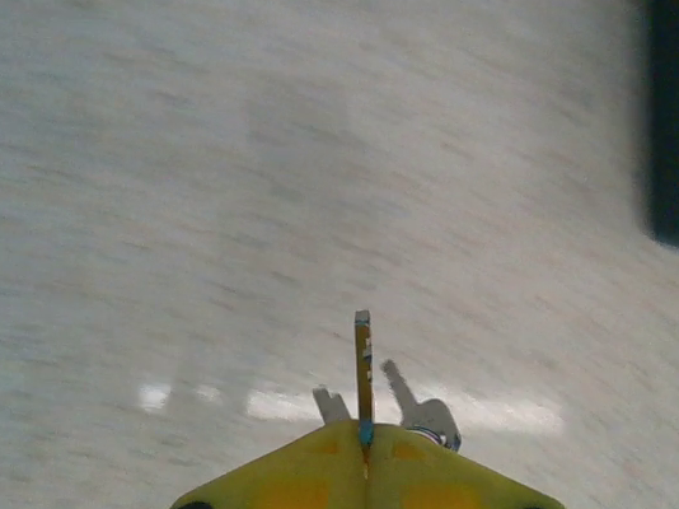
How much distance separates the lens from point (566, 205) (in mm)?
159

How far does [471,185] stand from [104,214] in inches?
4.40

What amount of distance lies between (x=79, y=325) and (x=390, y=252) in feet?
0.33

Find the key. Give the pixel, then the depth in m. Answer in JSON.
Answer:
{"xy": [430, 416], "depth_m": 0.175}

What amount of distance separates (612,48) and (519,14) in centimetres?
3.2

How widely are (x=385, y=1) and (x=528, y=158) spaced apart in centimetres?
6.3

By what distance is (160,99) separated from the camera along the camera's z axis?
0.469ft

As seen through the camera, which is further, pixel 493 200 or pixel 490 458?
pixel 490 458

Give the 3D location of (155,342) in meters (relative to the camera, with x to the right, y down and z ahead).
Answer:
(-0.059, 0.029, 0.160)

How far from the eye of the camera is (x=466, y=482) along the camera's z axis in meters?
0.07

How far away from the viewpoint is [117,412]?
16.5 centimetres

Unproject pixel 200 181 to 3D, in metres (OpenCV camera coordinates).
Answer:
(-0.041, -0.022, 0.149)

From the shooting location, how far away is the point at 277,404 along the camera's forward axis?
0.17 meters

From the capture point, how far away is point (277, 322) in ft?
0.53

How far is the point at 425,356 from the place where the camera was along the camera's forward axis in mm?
169

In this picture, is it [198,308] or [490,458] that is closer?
[198,308]

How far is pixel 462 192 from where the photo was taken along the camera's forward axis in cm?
15.6

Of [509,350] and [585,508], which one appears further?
[585,508]
